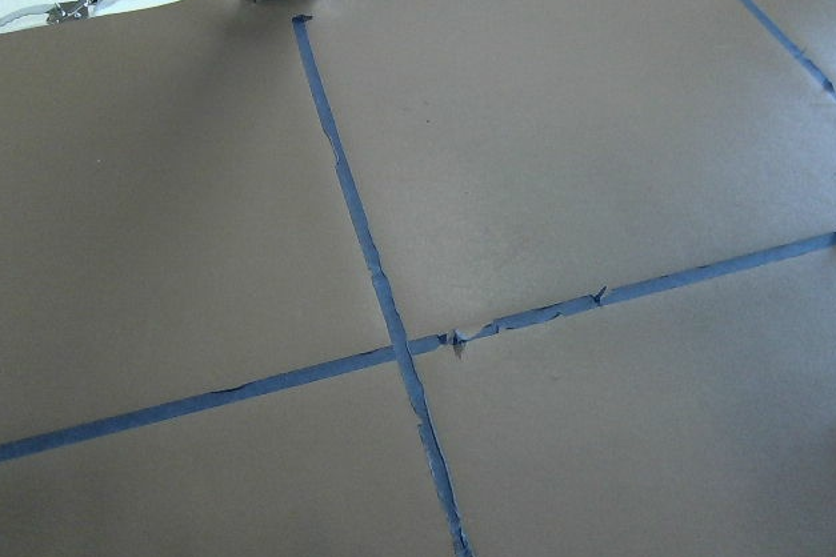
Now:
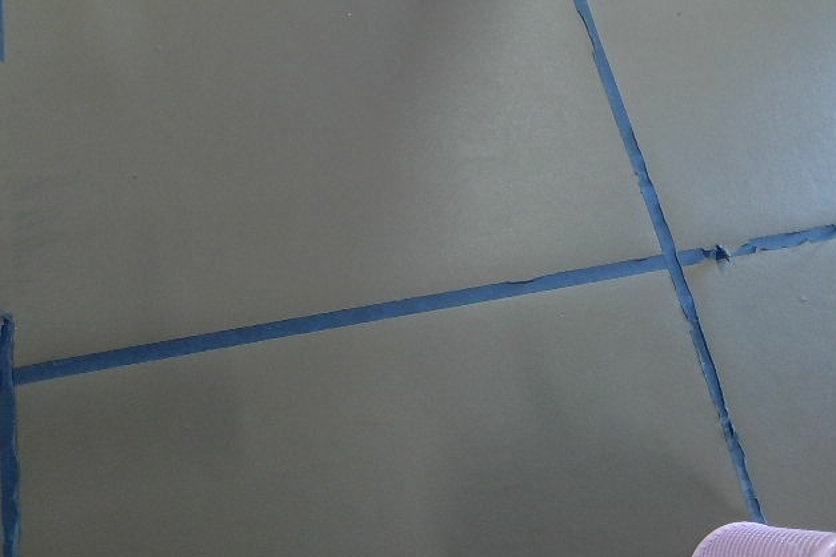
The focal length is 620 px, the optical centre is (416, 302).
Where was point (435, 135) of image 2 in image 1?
[162, 255]
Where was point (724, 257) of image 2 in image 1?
[461, 342]
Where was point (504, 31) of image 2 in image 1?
[248, 156]
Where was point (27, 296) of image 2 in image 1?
out of view
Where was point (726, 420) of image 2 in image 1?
[456, 527]
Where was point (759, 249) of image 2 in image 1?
[503, 329]
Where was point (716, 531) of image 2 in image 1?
out of view
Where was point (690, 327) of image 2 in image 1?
[418, 420]
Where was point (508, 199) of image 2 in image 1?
[228, 307]
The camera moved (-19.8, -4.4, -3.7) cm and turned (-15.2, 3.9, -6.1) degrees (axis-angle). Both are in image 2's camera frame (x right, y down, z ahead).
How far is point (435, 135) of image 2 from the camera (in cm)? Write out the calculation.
Match in image 1: (162, 255)
Lens distortion: small
Corrected for the turn = (162, 255) rotated by (15.2, -3.9, 6.1) degrees = (109, 45)
Parallax in x = 109 − 435 = -326 px
Pixels from centre = 109 − 416 = -307 px
Depth = (focal length × move right − pixels from centre × move ahead) / parallax = (620 × (-19.8) − (-307) × (-3.7)) / (-326) = (-12276 − 1135.9) / (-326) = -13411.9 / (-326) = 41.1 cm
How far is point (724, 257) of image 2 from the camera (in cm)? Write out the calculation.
Match in image 1: (461, 342)
Lens distortion: small
Corrected for the turn = (461, 342) rotated by (15.2, -3.9, 6.1) degrees = (423, 179)
Parallax in x = 423 − 724 = -301 px
Pixels from centre = 423 − 416 = 7 px
Depth = (focal length × move right − pixels from centre × move ahead) / parallax = (620 × (-19.8) − 7 × (-3.7)) / (-301) = (-12276 − (-25.9)) / (-301) = -12250.1 / (-301) = 40.7 cm
